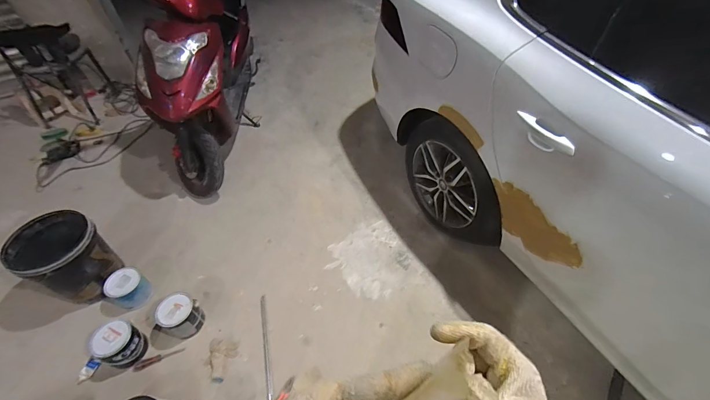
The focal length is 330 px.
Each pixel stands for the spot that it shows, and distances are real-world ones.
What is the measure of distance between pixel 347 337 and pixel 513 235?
32.45 inches

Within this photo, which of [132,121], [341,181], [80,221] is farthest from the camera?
[132,121]

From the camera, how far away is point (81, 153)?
208.0 centimetres

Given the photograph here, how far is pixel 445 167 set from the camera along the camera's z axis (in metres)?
1.52

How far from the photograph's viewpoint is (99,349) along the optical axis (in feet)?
4.31

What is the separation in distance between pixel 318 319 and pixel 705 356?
1.30 meters

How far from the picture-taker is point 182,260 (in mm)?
1720

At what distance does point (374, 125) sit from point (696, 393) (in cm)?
195.1

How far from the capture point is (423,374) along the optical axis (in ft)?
0.83

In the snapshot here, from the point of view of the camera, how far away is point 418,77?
146.5 centimetres

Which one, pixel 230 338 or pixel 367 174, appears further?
pixel 367 174

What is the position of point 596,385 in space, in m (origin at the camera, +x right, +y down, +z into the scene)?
(0.946, 0.726, 1.297)

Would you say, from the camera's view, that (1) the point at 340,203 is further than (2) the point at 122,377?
Yes

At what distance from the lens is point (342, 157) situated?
216.4cm

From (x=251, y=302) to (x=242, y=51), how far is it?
171.1 cm

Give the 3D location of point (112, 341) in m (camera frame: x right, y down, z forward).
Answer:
(-0.941, 0.546, 1.285)

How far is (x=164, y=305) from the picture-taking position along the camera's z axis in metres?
1.38

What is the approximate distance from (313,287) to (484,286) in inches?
32.27

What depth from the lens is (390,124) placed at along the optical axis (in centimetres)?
182.4

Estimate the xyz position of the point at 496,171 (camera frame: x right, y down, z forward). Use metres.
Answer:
(0.523, -0.104, 1.225)

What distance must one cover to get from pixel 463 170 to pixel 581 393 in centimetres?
99.3

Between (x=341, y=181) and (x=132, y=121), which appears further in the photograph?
(x=132, y=121)

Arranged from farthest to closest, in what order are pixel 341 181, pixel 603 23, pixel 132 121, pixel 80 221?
pixel 132 121 > pixel 341 181 > pixel 80 221 > pixel 603 23
